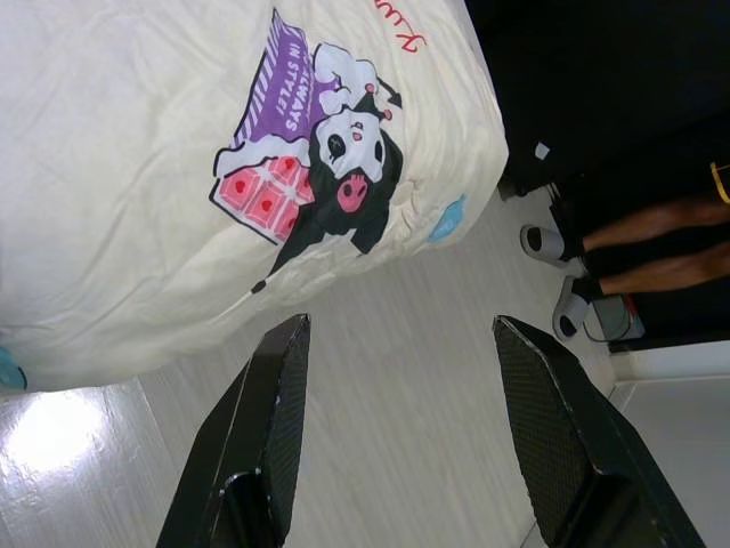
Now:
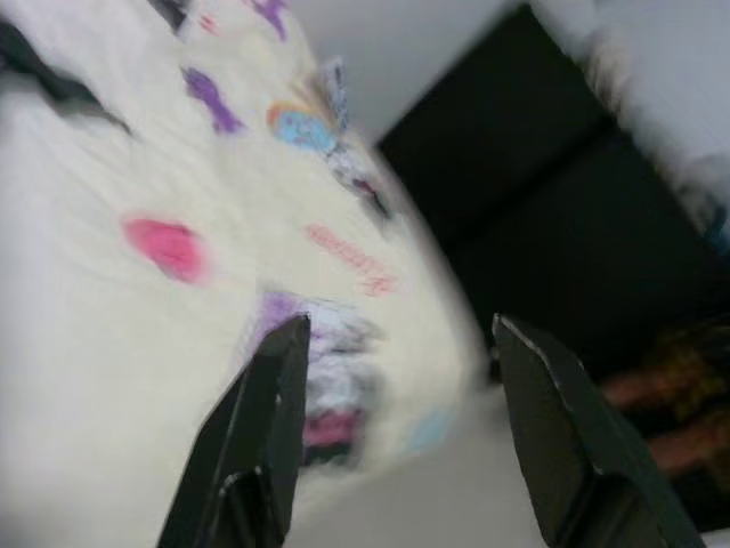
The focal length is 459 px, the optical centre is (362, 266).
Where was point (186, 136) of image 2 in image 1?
out of view
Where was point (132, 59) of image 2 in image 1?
out of view
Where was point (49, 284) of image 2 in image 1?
out of view
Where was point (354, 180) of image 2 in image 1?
out of view
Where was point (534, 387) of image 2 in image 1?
on the gripper
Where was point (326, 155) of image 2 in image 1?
out of view
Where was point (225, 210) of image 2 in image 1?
out of view
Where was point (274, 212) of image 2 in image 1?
out of view
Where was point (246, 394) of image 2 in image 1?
on the gripper
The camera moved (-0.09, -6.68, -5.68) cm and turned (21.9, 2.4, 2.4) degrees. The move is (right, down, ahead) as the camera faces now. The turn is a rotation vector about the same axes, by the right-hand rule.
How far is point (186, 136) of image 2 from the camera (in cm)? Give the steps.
Match in image 1: out of view, so can't triangulate
Estimated depth: about 53.6 cm
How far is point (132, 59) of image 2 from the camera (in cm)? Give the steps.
Match in image 1: out of view, so can't triangulate
Estimated depth: about 53.8 cm
